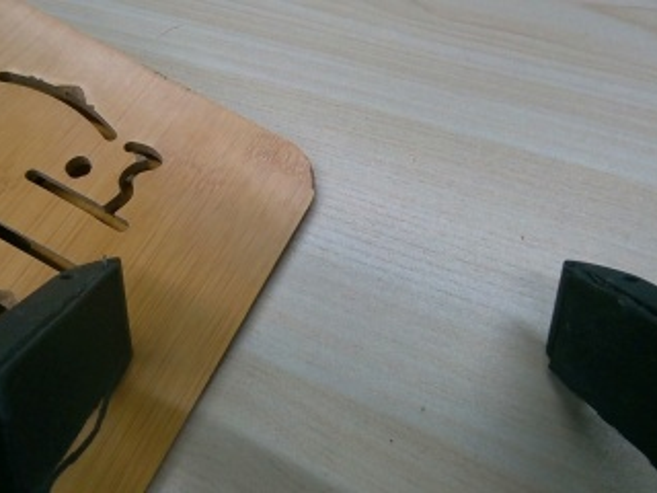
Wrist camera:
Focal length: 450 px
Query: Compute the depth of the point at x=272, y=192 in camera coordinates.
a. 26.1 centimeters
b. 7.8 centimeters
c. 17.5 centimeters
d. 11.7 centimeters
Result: d
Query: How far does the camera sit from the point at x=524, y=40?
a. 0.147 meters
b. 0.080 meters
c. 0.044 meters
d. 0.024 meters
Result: a
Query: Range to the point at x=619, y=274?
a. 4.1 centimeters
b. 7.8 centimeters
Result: b
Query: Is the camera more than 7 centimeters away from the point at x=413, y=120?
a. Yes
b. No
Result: a
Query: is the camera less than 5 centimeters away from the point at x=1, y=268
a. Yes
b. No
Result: b
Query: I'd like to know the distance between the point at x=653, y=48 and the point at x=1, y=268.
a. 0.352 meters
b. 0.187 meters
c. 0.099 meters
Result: b
